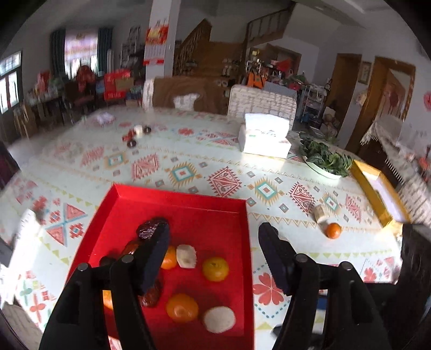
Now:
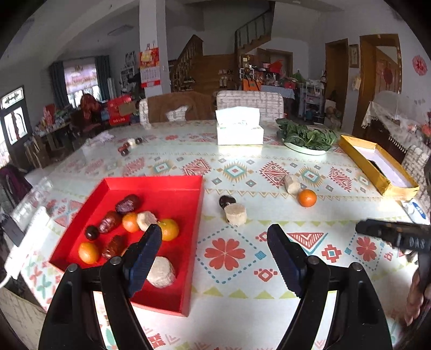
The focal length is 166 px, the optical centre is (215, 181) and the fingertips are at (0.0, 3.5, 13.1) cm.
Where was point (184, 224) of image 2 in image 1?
[229, 259]
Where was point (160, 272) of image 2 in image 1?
[226, 323]
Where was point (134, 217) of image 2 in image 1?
[173, 254]
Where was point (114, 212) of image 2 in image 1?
[138, 239]
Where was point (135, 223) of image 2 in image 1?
[173, 260]
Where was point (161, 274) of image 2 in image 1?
[227, 324]
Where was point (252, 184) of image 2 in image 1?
[285, 209]
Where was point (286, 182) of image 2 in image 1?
[316, 211]
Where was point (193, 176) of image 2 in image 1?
[234, 200]
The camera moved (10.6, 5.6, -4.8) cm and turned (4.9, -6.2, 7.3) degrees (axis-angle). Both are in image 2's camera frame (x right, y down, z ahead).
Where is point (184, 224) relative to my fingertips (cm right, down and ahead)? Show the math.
Match in image 1: (229, 259)
Lens distortion: small
With the camera's turn undone = (229, 259) rotated by (-4.9, 6.2, -7.3) degrees = (260, 275)
Disparity in x = 260 - 184 = 76 px
Pixels from centre = 260 - 215 = 45 px
Depth = (focal length * move right - pixels from centre * move ahead) / disparity = (166 * 10.6 - 45 * (-4.8)) / 76 = (1759.6 - (-216)) / 76 = 1975.6 / 76 = 26.0 cm
Right of the camera ~ -4.9 cm
Down from the camera ~ 7.0 cm
Offset = (right, down, depth) - fingertips = (-4.9, 7.0, 26.0) - (0.0, 3.5, 13.1) = (-4.9, 3.5, 12.9) cm
Would the fingertips close on that exact spot? no
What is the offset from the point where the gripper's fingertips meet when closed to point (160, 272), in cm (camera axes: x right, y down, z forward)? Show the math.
Match in image 1: (226, 323)
Lens distortion: too large to triangulate
Estimated depth ~ 15.9 cm
Right of the camera ~ -6.1 cm
Down from the camera ~ 10.3 cm
Offset = (right, down, depth) - fingertips = (-6.1, 10.3, 15.9) - (0.0, 3.5, 13.1) = (-6.1, 6.8, 2.8) cm
Would the fingertips close on that exact spot? no
